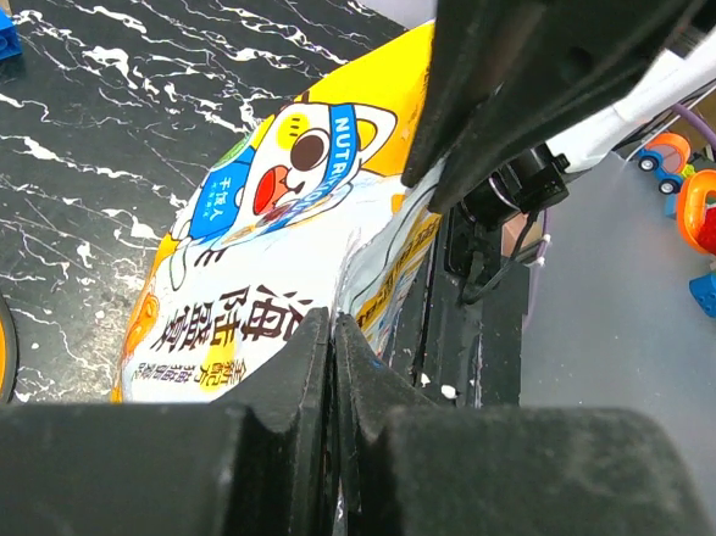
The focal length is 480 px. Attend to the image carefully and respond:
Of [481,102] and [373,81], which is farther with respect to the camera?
[373,81]

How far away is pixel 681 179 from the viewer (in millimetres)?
753

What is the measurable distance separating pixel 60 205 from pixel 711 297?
0.816 metres

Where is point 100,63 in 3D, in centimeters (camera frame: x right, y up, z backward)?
(-24.9, 19.8, -44.6)

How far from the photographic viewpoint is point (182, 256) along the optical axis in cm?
25.3

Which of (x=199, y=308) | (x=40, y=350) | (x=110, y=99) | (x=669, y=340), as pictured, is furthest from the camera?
(x=669, y=340)

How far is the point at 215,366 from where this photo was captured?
0.175 metres

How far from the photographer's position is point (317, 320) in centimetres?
13.0

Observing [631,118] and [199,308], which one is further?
[631,118]

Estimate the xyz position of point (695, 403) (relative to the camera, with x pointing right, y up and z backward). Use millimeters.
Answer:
(434, -175, -628)

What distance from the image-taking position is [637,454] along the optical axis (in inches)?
1.28

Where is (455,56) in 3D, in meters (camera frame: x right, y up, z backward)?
(0.027, 0.060, -0.135)

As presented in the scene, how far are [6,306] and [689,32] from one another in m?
0.421

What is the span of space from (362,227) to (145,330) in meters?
0.140

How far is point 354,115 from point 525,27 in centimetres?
11.4

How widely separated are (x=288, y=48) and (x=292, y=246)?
0.448 m

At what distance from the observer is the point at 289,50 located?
0.554 m

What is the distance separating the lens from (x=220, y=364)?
0.569 ft

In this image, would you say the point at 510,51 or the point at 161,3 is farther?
the point at 161,3

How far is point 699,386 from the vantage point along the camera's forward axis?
0.644 meters

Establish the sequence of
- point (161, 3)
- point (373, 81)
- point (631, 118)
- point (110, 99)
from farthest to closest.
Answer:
point (161, 3)
point (110, 99)
point (631, 118)
point (373, 81)

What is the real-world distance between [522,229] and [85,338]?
0.472m

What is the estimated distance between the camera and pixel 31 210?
0.373 metres
